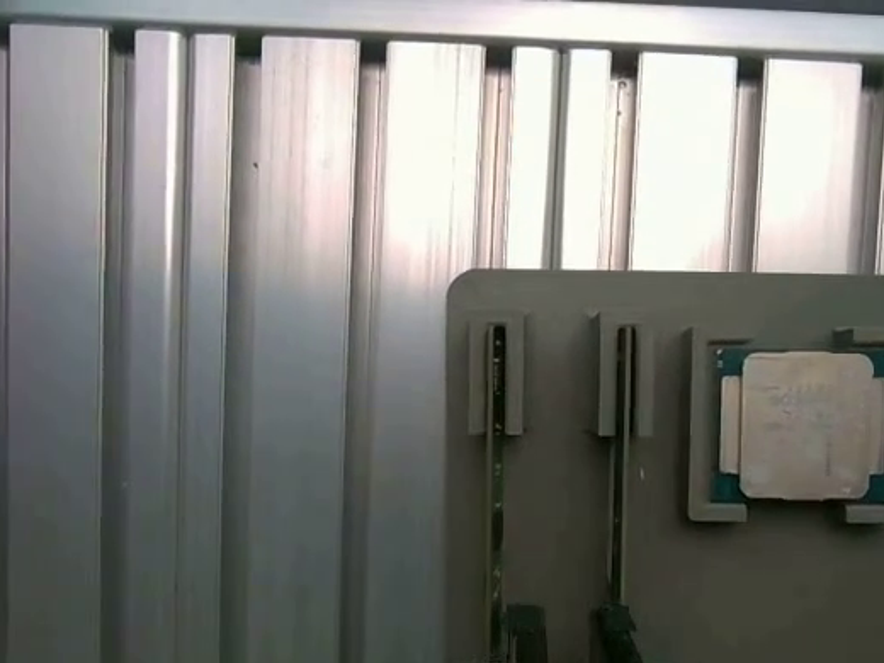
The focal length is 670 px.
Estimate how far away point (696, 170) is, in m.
0.21
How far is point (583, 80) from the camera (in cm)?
21.0
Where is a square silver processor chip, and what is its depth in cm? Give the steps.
Location: (804, 412)
Endpoints: (804, 352), (804, 500)
Size in the image = 500 - 352 = 148 px
True size ~ 4.3 cm
Depth = focal length * true size / size in the image = 670 * 4.3 / 148 = 19.5 cm
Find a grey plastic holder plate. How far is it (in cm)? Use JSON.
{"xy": [798, 594], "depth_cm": 20.9}
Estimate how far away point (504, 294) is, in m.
0.21
